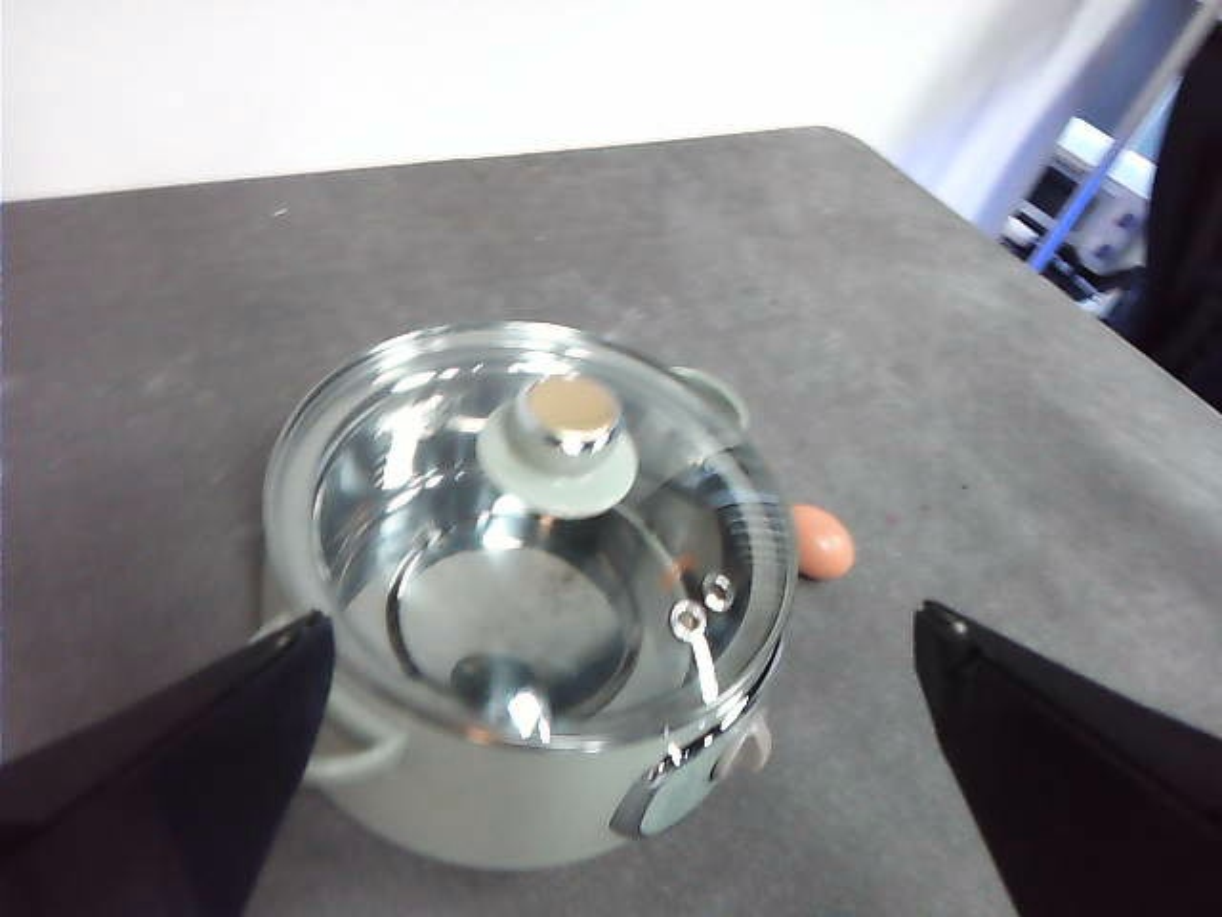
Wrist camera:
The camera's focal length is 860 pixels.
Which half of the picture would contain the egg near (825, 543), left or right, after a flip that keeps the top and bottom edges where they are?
Left
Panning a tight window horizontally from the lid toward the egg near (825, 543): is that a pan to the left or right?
Right
